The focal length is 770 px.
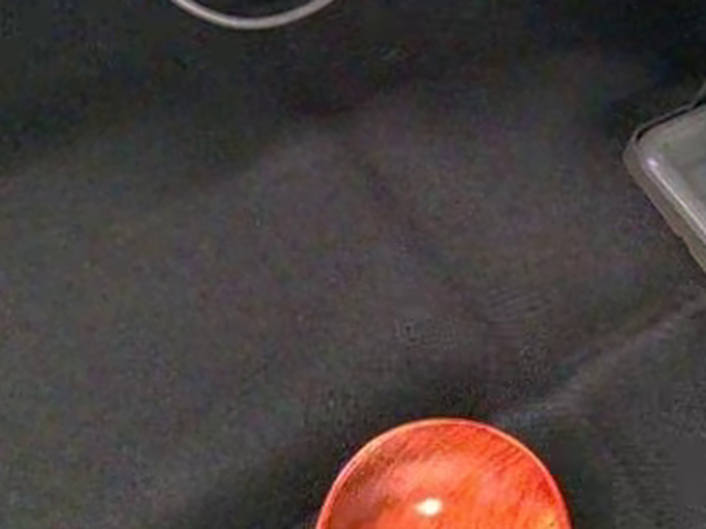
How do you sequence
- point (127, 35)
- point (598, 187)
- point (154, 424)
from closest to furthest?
point (154, 424)
point (598, 187)
point (127, 35)

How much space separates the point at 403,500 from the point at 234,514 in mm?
46

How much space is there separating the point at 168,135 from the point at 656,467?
183mm

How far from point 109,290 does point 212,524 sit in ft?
0.250

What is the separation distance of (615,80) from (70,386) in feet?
0.688

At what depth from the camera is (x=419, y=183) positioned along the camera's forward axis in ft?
0.826

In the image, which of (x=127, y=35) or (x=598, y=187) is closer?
(x=598, y=187)

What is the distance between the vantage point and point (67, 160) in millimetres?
250

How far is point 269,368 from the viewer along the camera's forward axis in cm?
22.1

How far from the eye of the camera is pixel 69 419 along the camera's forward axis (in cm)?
21.2

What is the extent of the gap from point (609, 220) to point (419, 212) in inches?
2.45

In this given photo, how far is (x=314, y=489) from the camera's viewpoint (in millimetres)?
207

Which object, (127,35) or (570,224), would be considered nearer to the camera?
(570,224)

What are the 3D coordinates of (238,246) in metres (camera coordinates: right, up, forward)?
(-0.035, 0.006, 0.239)

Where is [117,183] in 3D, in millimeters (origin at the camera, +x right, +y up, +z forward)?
(-75, 26, 247)

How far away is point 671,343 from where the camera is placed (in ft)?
0.753

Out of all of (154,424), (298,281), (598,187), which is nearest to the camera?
(154,424)

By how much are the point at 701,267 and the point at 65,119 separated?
21.3 centimetres

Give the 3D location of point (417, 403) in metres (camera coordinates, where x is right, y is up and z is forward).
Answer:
(0.018, -0.040, 0.218)

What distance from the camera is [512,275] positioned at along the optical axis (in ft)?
0.781

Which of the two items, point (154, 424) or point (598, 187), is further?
point (598, 187)

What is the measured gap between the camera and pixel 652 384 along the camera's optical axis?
0.732ft

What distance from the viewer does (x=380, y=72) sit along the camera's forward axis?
272 millimetres
